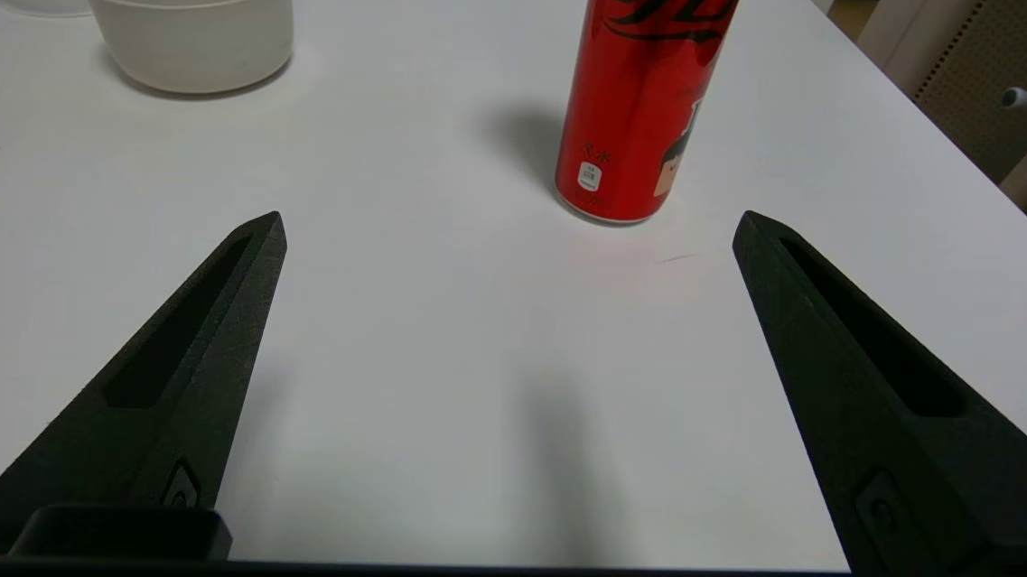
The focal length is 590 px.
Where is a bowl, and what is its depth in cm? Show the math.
Position in the image: (173, 42)
Edges: (97, 20), (291, 11)
Size in pixels = √((291 - 97)² + (20 - 11)²) = 194 px
Physical size ≈ 10.2 cm
Distance from the camera = focal length × physical size / size in pixels = 590 × 10.2 / 194 = 31.0 cm
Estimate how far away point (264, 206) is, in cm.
27.2
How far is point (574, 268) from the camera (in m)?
0.258
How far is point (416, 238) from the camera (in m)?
0.264
